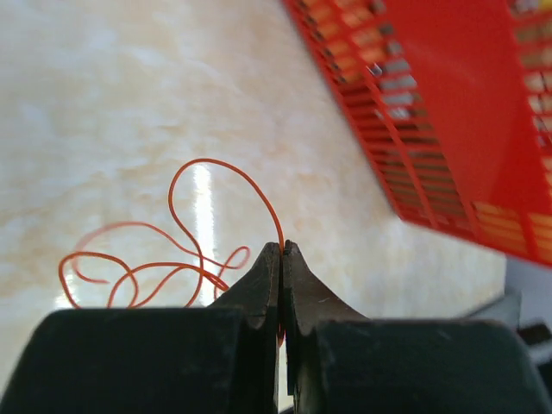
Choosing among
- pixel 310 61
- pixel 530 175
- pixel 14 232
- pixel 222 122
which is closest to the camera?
pixel 14 232

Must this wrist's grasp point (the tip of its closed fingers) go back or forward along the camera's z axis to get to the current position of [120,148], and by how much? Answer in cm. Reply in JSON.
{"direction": "forward", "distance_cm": 10.3}

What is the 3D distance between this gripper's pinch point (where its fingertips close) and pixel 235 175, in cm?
17.3

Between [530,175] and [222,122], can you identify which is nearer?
[530,175]

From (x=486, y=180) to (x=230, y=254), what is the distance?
233mm

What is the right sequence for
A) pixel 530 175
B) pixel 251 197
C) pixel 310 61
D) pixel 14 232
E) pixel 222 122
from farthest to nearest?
pixel 310 61
pixel 251 197
pixel 222 122
pixel 530 175
pixel 14 232

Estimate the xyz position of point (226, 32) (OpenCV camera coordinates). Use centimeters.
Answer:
(-4.7, -15.2, 29.0)

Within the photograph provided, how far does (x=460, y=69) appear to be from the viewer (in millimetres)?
225

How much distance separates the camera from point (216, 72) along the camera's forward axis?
0.29m

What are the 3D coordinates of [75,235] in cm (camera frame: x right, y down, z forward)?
(-14.8, 2.0, 24.2)

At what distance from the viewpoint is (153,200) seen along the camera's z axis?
0.27m

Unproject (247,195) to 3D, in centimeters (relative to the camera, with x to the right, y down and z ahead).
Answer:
(-3.1, -1.2, 31.9)

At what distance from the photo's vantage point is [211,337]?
3.2 cm

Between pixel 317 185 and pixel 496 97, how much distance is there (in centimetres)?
18.5

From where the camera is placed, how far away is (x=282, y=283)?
0.10 meters

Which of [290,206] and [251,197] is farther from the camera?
[290,206]

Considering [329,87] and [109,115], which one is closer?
[109,115]

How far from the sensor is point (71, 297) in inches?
9.61

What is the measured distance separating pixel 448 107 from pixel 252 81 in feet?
0.55

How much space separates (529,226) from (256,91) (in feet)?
0.87

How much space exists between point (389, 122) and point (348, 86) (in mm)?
53

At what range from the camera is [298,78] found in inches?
13.29

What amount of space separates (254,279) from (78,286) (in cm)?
20.7

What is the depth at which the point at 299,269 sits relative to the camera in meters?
0.11

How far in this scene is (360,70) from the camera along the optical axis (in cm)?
29.9

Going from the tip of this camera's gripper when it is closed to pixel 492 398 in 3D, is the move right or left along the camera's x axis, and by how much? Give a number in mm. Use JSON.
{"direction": "right", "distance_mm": 17}

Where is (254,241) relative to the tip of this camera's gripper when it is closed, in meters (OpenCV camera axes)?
(-0.027, 0.014, 0.179)
